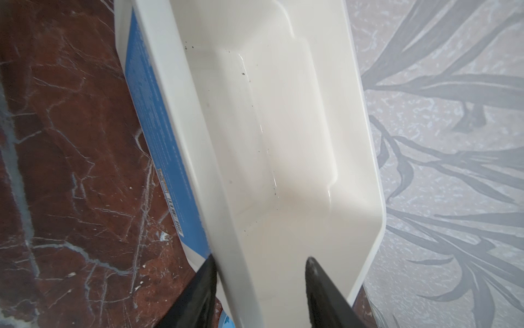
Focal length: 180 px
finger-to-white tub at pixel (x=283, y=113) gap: 24.3 centimetres
